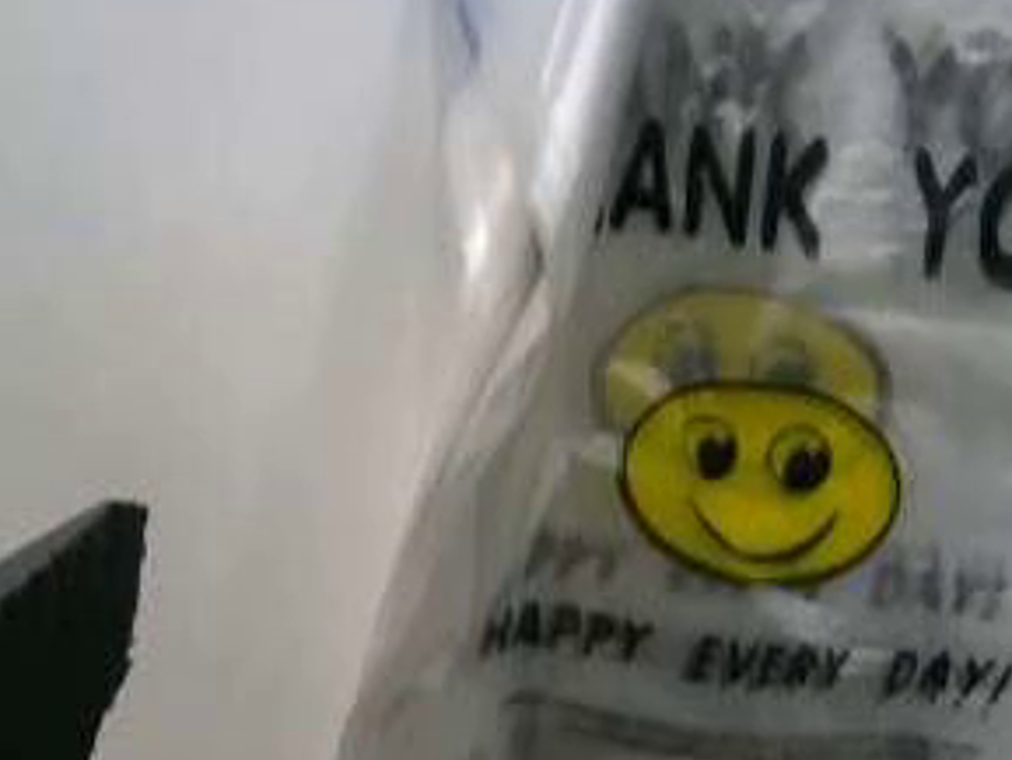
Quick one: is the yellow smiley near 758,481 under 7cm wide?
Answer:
no
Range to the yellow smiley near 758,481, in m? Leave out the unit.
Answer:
0.433
